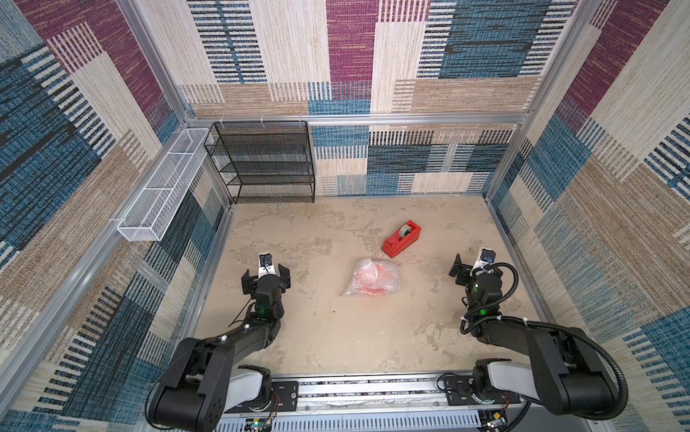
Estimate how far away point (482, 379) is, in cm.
67.1
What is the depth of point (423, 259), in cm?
103.7
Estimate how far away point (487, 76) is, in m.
0.87
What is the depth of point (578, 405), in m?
0.41
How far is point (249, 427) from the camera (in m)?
0.72
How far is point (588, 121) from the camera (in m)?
0.74
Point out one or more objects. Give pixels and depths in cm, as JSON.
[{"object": "white wire mesh basket", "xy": [151, 214], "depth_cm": 72.1}, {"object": "black wire mesh shelf", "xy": [262, 162], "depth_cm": 111.8}]
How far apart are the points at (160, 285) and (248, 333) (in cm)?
43.5
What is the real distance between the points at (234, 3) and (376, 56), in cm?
39.9
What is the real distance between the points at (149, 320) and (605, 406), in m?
1.03
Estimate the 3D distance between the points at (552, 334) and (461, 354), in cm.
37.5
